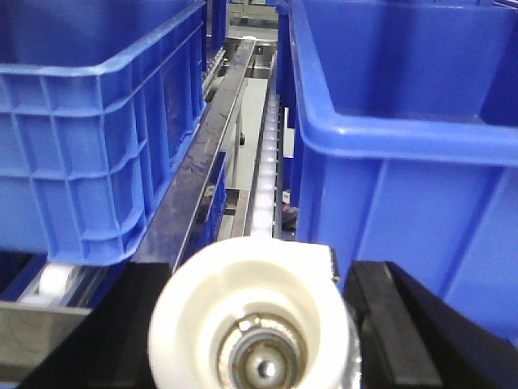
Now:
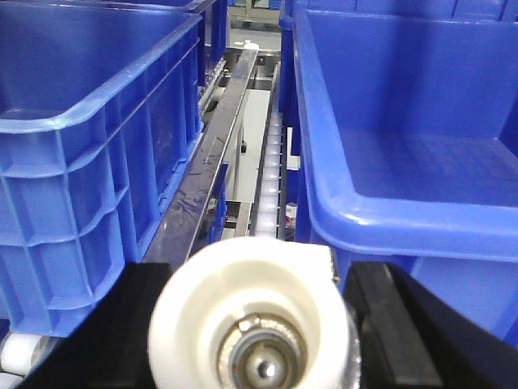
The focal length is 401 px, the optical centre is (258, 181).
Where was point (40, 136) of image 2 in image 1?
[82, 81]
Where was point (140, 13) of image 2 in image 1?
[147, 0]
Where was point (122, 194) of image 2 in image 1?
[143, 144]
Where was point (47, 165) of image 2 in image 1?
[87, 107]
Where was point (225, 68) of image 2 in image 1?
[224, 57]
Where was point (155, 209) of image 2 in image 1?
[167, 169]
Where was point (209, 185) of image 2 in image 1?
[213, 152]
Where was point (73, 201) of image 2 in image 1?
[106, 141]
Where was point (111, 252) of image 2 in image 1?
[133, 195]
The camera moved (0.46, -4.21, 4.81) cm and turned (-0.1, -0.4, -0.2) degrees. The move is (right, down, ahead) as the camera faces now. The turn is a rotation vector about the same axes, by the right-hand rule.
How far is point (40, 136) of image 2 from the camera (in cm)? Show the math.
In image 1: (82, 81)
Lens distortion: small
Corrected for the turn = (82, 81) rotated by (0.1, 0.4, 0.2) degrees = (86, 80)
Disparity in y = 80 − 136 = -56 px
Pixels from centre = 80 − 181 = -101 px
Depth = (focal length × move down − pixels from centre × move ahead) / disparity = (401 × (-4.21) − (-101) × 4.81) / (-56) = (-1688.21 − (-485.81)) / (-56) = -1202.4 / (-56) = 21.5 cm
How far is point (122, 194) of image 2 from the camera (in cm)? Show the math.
In image 1: (143, 144)
Lens distortion: small
Corrected for the turn = (143, 144) rotated by (0.1, 0.4, 0.2) degrees = (146, 143)
Disparity in y = 143 − 194 = -51 px
Pixels from centre = 143 − 181 = -38 px
Depth = (focal length × move down − pixels from centre × move ahead) / disparity = (401 × (-4.21) − (-38) × 4.81) / (-51) = (-1688.21 − (-182.78)) / (-51) = -1505.43 / (-51) = 29.5 cm
